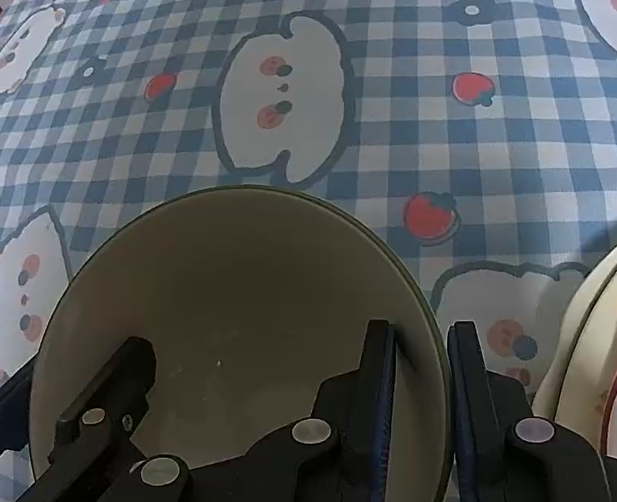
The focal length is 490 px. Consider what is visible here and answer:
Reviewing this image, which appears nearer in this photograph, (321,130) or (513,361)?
(513,361)

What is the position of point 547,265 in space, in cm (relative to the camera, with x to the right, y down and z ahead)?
(10.2, 0.7, 19.2)

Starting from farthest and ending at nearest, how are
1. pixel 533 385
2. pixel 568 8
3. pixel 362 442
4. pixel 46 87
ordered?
pixel 46 87 → pixel 568 8 → pixel 533 385 → pixel 362 442

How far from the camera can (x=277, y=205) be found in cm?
13.5

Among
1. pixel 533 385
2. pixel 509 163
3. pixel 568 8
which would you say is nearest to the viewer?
pixel 533 385

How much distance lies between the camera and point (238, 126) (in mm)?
256

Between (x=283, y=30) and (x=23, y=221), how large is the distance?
0.203 metres

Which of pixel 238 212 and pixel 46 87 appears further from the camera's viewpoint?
pixel 46 87

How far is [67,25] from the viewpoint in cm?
34.1

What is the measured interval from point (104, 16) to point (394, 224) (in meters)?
0.290

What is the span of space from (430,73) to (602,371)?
17.7 cm

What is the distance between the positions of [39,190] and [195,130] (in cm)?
11.5

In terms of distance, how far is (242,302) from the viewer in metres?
0.160

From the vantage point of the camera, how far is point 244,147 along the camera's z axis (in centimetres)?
25.0

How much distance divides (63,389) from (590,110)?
26.3cm

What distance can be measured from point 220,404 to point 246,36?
8.64 inches

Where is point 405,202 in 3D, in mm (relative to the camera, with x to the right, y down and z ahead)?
(44, -22, 219)

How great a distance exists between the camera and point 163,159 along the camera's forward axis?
0.260 meters

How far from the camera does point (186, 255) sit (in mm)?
153

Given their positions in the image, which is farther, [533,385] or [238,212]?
[533,385]

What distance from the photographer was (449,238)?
0.208 metres

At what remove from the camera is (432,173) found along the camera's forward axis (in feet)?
0.725

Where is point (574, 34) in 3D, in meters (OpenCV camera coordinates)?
(0.151, -0.127, 0.232)
